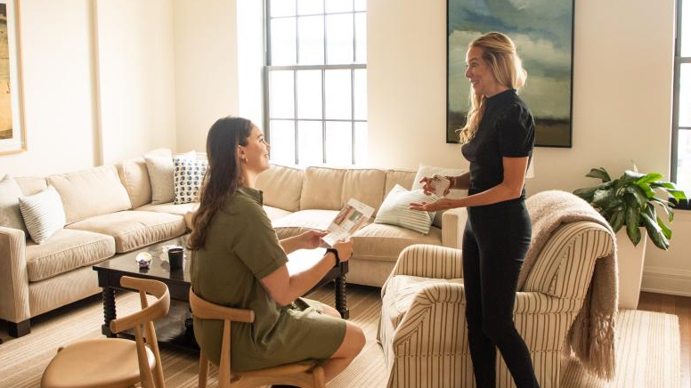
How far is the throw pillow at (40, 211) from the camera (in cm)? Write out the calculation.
Endpoints: (22, 196), (40, 244)
Actual span ~ 32.8 cm
Span in pixels = sqrt((40 - 22)**2 + (244 - 196)**2) = 51 px
Focal length ~ 700 px
Depth = focal length * actual span / span in pixels = 700 * 32.8 / 51 = 450.2 cm
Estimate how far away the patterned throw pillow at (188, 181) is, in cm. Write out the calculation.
Endpoints: (190, 152), (190, 203)
Actual span ~ 41.7 cm
Span in pixels = 203 - 152 = 51 px
Depth = focal length * actual span / span in pixels = 700 * 41.7 / 51 = 572.4 cm
